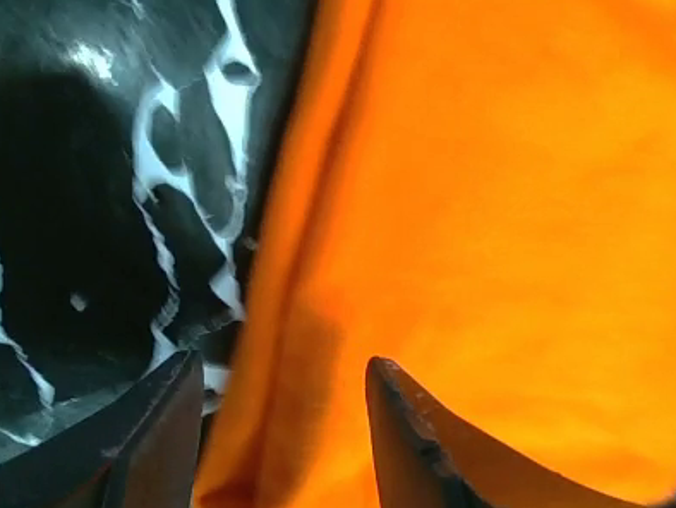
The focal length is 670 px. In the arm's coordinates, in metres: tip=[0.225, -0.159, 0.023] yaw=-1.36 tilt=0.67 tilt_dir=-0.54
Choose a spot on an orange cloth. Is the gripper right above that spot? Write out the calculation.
Orange cloth: pixel (561, 141)
Spot straight below the gripper: (271, 358)
Gap right in the picture ≈ 0.079 m
Gap up in the picture ≈ 0.044 m
Picture right, in the arm's axes = (cos(yaw), sin(yaw)) = (cos(-1.36), sin(-1.36)) = (0.209, -0.978)
Picture up, in the arm's axes = (-sin(yaw), cos(yaw)) = (0.978, 0.209)
Move = gap right × picture right + gap up × picture up = 0.079 × (0.209, -0.978) + 0.044 × (0.978, 0.209) = (0.060, -0.068) m
New position = tip + move = (0.225, -0.159) + (0.060, -0.068) = (0.285, -0.227) m
Distance to move = √(0.060² + (-0.068)²) = 0.091 m
Lined up (within 0.02 m)? 0.091 ≥ 0.02, so no
